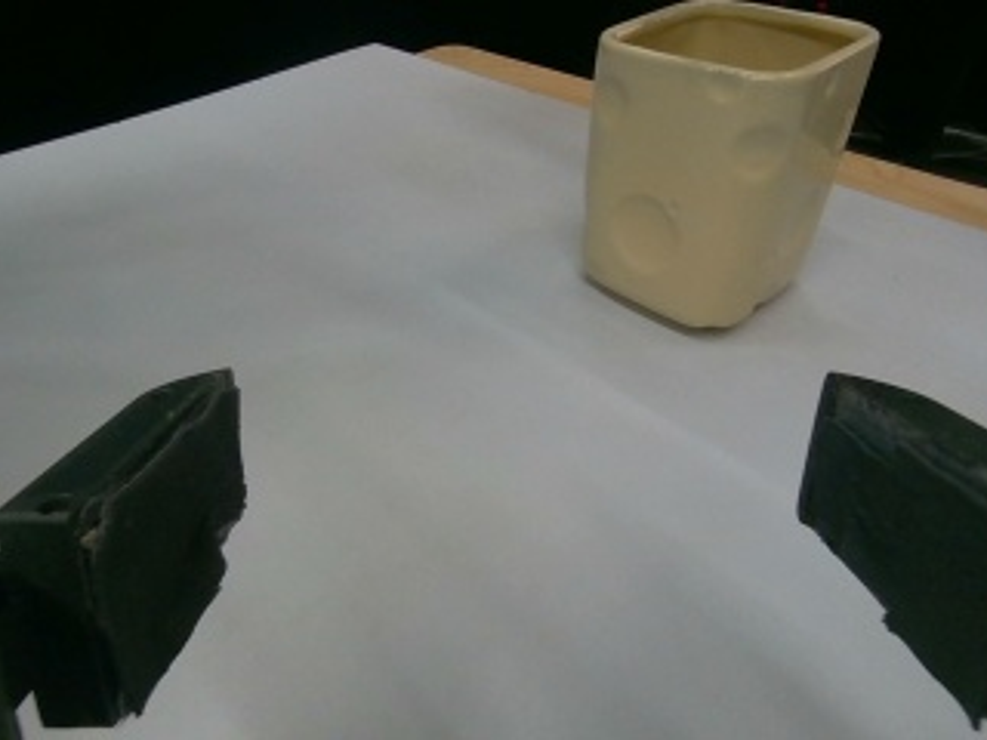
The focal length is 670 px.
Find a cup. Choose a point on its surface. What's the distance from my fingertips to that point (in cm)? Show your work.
Where the fingertips would meet: pixel (505, 408), depth: about 11.2 cm
Cup: pixel (729, 78), depth: about 21.6 cm
Ahead = object depth - fingertip depth = 21.6 - 11.2 = 10.4 cm
Right of the fingertips: about 8.1 cm
Down from the fingertips: about -10.1 cm
Distance = sqrt(ahead^2 + right^2 + down^2) = sqrt(10.4^2 + 8.1^2 + (-10.1)^2) = 16.6 cm
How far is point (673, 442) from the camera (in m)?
0.24
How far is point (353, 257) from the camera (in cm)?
34.8
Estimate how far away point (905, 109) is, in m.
1.48
